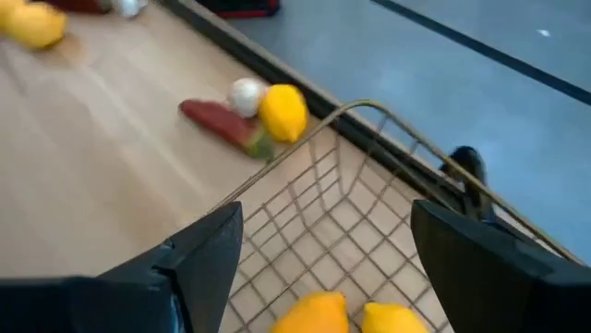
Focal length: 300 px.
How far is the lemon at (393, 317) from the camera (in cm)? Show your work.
Physical size ≈ 4.2 cm
Edge pixels: (364, 317), (417, 317)
Size in the image = 417 − 364 = 53 px
Depth = focal length × physical size / size in the image = 300 × 4.2 / 53 = 23.8 cm
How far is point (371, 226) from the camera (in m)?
0.309
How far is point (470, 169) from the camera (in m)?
0.296
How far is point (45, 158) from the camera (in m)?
0.371
